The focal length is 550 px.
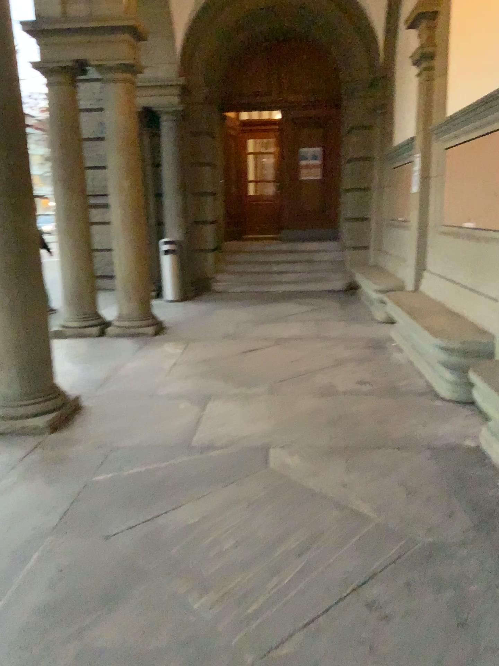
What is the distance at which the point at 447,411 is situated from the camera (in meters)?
3.95

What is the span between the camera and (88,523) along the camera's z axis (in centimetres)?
263

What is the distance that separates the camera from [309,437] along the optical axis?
3.56m

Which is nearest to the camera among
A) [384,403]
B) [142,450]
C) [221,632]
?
[221,632]

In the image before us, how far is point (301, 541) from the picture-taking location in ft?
8.06

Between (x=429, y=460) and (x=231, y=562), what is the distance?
142 cm

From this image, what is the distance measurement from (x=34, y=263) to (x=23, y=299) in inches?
10.2

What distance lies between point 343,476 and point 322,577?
0.87m

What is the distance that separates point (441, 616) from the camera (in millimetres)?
1991

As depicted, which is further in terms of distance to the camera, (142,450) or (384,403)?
(384,403)

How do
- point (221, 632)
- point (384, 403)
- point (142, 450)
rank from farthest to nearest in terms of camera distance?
point (384, 403) > point (142, 450) > point (221, 632)

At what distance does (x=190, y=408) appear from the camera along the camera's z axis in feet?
13.4

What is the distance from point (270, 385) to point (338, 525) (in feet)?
6.76

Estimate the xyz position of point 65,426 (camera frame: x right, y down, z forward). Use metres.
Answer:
(-1.26, 0.69, 3.80)

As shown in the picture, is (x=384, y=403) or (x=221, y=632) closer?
(x=221, y=632)

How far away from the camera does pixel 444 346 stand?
418 centimetres

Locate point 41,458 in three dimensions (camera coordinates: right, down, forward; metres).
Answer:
(-1.25, 0.80, 3.35)

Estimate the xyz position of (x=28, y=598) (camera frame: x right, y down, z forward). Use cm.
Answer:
(-84, 105, 212)

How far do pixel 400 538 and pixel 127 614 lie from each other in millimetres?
1199

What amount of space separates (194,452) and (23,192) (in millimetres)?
2055

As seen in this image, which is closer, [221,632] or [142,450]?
[221,632]

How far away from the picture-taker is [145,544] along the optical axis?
8.07ft

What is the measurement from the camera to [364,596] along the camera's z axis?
2.10m
